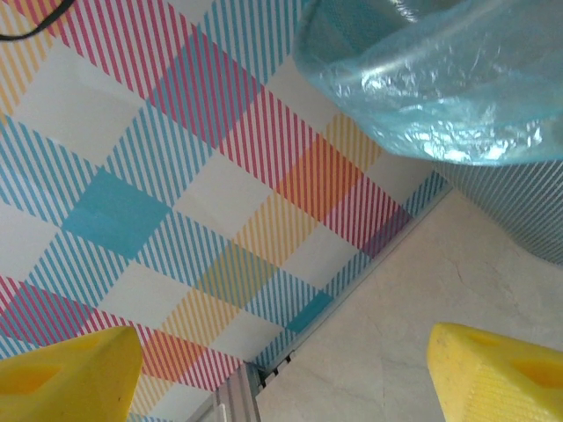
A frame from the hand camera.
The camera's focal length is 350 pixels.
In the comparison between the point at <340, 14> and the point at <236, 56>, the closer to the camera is the point at <340, 14>.
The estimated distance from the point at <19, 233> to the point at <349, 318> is 40.0 cm.
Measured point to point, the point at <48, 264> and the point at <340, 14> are 40.4 cm apart.
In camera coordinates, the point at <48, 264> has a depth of 39.9 cm.
